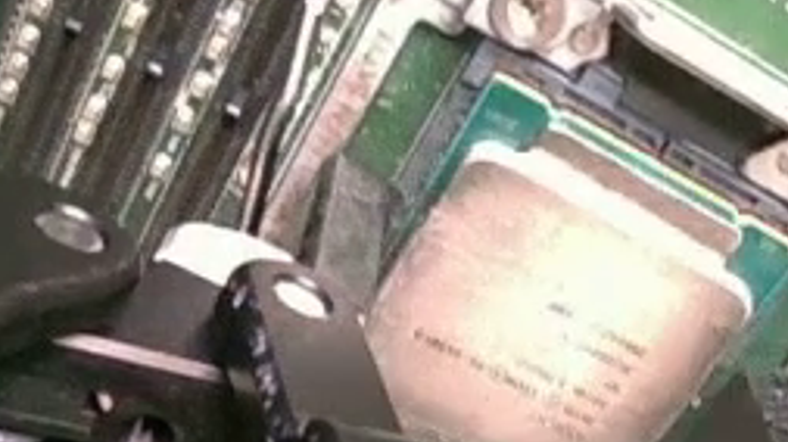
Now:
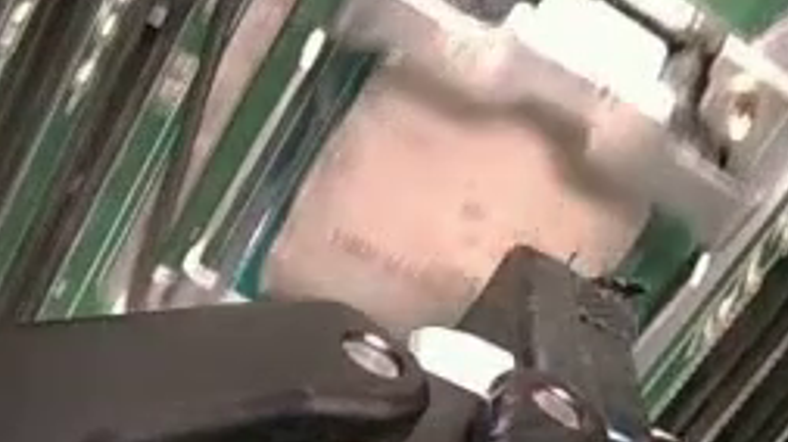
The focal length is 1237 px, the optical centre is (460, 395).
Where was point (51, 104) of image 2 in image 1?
[128, 193]
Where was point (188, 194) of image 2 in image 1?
hidden
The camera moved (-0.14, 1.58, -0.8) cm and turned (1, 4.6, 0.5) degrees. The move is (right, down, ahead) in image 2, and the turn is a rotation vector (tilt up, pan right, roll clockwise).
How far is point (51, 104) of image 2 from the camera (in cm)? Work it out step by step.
Match in image 1: (128, 193)
Lens distortion: small
With the camera's turn undone = (128, 193) rotated by (-1, -4.6, -0.5) degrees = (18, 214)
Shift in y = 214 - 104 = 110 px
Pixels from centre = 214 - 395 = -181 px
Depth = (focal length × move down - pixels from centre × move ahead) / shift = (1237 × 1.58 - (-181) × (-0.8)) / 110 = (1954.46 - 144.8) / 110 = 1809.66 / 110 = 16.5 cm
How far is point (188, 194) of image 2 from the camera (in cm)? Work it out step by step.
Match in image 1: hidden, so can't triangulate
Depth by eye ≈ 16.7 cm
